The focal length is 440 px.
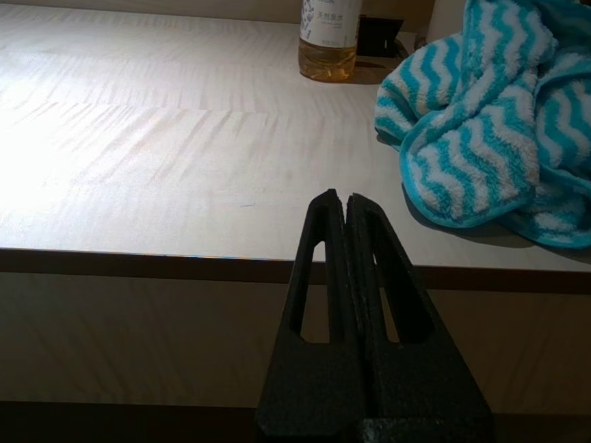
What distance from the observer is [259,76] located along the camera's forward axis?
0.51 metres

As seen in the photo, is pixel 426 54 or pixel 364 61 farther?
pixel 364 61

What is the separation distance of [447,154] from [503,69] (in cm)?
7.1

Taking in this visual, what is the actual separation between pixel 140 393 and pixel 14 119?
0.845 feet

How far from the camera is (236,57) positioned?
1.810 ft

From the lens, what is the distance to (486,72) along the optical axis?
0.31 m

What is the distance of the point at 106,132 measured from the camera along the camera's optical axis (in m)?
0.38

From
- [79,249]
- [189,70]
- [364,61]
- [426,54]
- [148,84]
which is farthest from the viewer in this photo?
[364,61]

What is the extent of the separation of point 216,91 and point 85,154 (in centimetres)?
16.3

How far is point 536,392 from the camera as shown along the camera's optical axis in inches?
13.46

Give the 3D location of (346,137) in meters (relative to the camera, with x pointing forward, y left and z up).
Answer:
(0.398, -0.047, 0.076)

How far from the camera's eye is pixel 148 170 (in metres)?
0.34

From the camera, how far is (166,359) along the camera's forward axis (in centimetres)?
32.1

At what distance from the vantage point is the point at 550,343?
1.011 feet

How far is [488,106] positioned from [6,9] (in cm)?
68.9

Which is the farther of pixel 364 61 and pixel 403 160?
pixel 364 61

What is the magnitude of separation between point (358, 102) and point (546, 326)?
278mm

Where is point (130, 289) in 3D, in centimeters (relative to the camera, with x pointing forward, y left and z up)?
(28.2, 10.3, -4.3)

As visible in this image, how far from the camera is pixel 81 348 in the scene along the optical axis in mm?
313

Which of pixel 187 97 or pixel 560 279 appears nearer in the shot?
pixel 560 279

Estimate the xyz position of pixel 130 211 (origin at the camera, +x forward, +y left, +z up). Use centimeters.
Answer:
(29.9, 10.9, 0.7)

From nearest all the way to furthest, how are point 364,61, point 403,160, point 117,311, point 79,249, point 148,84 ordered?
point 79,249 < point 117,311 < point 403,160 < point 148,84 < point 364,61

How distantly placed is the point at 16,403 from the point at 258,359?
0.20 metres
